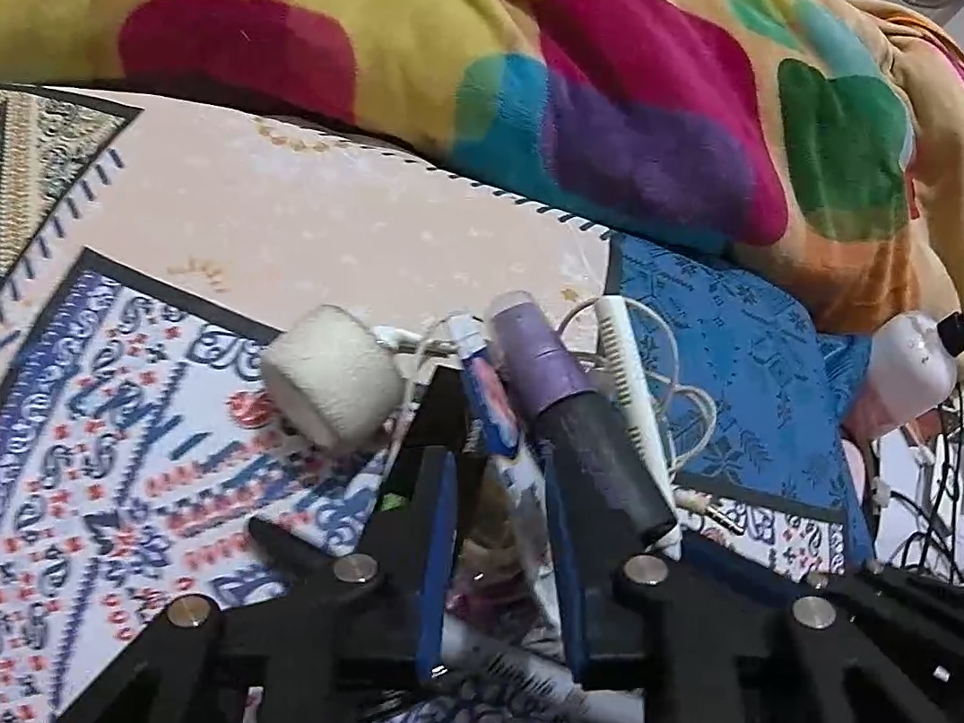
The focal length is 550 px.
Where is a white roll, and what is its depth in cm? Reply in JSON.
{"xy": [334, 381], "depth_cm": 13.1}
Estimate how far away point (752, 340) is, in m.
0.243
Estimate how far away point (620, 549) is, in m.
0.084
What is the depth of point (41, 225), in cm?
15.5
